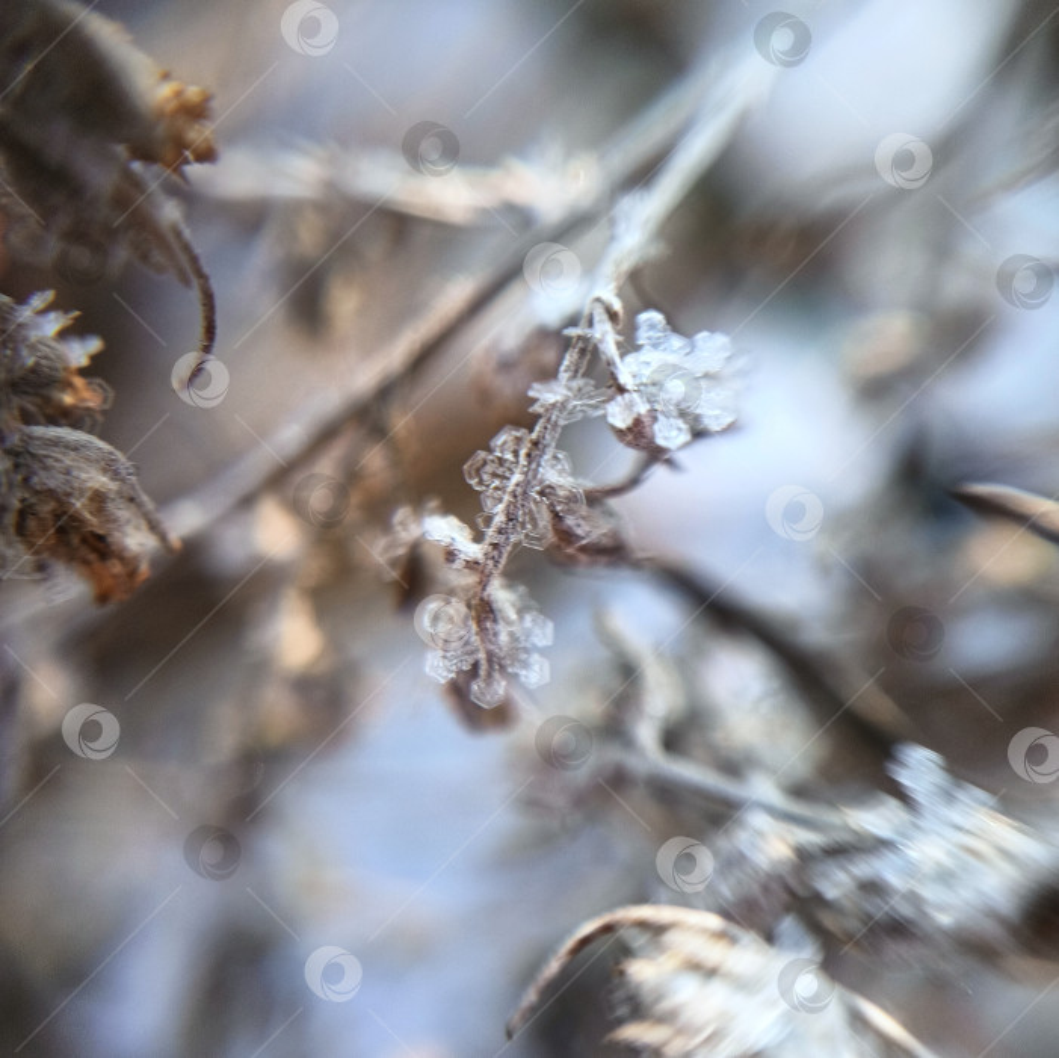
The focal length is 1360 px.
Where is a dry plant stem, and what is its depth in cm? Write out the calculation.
Pixel: (491, 283)
Edge pixels: (179, 532), (772, 70)
Size in the image = sqrt((772 - 179)^2 + (532 - 70)^2) = 752 px
Real size ≈ 1.9 cm
Depth = focal length * real size / size in the image = 1360 * 1.9 / 752 = 3.4 cm
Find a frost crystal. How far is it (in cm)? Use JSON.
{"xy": [671, 387], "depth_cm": 2.5}
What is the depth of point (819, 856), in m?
0.028
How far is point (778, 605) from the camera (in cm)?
3.5
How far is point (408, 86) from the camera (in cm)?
3.8
